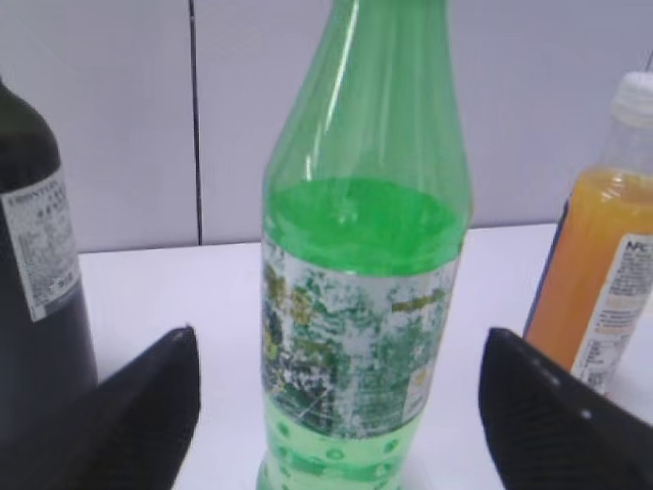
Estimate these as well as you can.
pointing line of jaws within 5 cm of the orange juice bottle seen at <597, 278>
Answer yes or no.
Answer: No
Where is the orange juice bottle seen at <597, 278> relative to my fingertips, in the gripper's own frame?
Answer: Right: 12.6 cm / down: 3.4 cm / forward: 11.9 cm.
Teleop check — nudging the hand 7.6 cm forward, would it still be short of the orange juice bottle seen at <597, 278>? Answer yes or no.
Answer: Yes
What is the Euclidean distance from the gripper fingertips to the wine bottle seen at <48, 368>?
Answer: Approximately 15.3 cm.
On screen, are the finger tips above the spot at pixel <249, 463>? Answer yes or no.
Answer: Yes.
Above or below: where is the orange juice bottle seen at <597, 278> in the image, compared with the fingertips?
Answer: Above.
